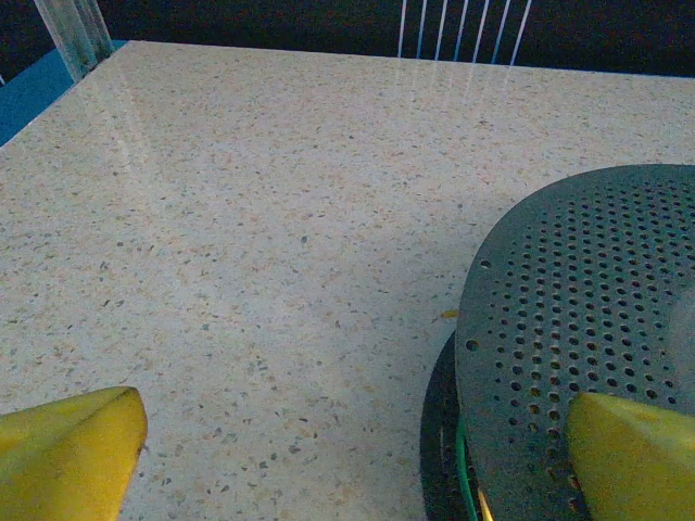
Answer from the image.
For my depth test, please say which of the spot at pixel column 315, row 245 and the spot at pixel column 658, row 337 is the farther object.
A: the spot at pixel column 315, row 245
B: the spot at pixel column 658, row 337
A
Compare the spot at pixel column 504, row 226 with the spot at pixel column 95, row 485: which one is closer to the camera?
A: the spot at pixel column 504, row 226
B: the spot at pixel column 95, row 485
B
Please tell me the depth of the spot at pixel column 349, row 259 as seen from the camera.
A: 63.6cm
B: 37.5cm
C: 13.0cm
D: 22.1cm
D
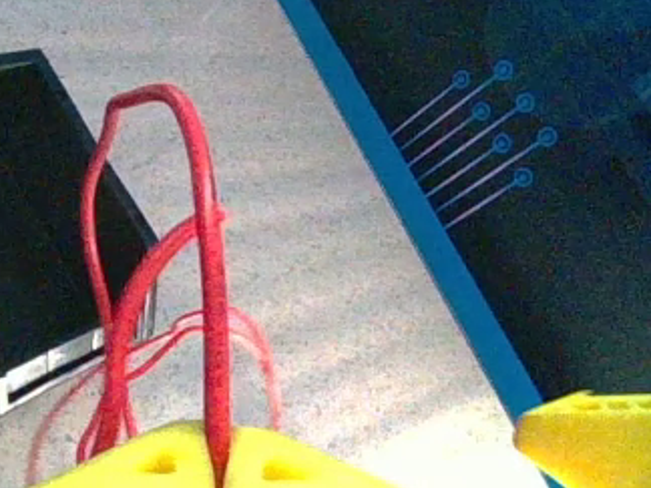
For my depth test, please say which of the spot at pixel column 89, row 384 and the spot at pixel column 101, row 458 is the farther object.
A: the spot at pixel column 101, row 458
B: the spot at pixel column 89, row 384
B
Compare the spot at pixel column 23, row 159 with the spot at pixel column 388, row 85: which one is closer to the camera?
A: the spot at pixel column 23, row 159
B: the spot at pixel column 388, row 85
A
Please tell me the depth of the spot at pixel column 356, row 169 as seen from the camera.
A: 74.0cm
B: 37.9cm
A
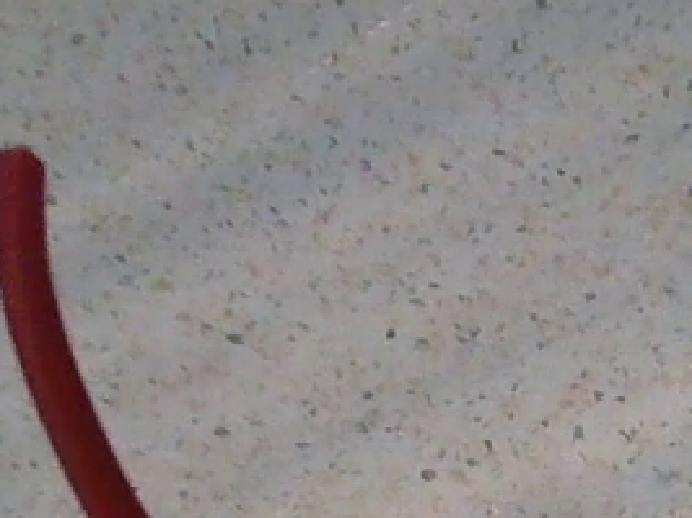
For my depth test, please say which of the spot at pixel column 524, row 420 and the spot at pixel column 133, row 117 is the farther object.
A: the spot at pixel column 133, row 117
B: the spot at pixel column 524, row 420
A
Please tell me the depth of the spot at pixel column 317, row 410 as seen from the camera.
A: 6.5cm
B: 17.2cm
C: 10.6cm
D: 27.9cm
D
